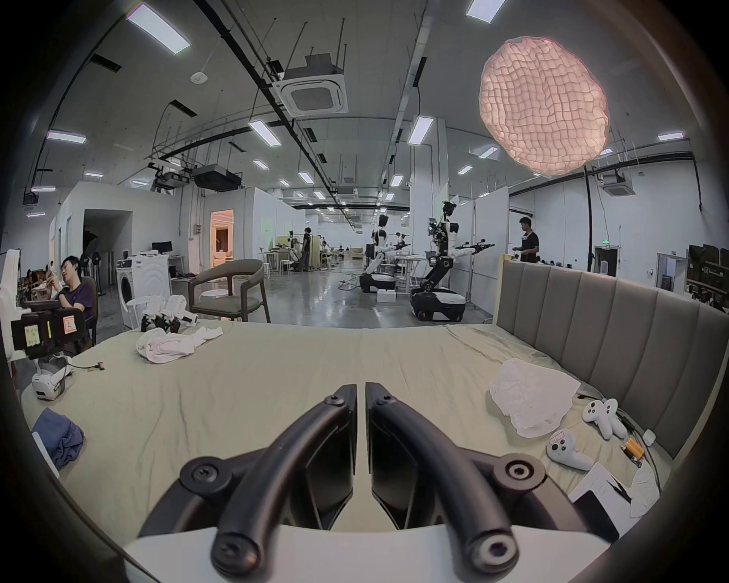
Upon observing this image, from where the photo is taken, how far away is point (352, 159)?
703.7cm

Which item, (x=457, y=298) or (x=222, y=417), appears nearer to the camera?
(x=222, y=417)

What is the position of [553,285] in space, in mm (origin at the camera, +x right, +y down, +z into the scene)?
(730, -26, 623)

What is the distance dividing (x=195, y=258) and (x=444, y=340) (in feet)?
26.539

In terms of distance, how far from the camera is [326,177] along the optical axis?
7.360 meters

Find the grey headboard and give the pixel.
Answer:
(616,326)

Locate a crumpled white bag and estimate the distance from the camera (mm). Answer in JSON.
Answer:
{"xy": [529, 404], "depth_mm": 354}

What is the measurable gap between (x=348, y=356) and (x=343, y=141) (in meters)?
7.441

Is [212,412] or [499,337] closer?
[212,412]

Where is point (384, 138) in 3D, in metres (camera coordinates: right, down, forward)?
(0.615, -4.816, 5.658)

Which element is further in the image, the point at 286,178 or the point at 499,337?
the point at 286,178

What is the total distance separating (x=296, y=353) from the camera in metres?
0.732

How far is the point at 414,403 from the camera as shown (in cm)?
48.4

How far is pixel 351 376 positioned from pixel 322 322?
2.042 metres

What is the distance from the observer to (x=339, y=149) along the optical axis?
6.463 metres

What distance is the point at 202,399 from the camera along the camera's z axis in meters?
0.410

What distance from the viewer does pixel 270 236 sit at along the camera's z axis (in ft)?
22.719

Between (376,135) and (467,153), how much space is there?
303.1 centimetres

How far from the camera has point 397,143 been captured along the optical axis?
18.824 feet
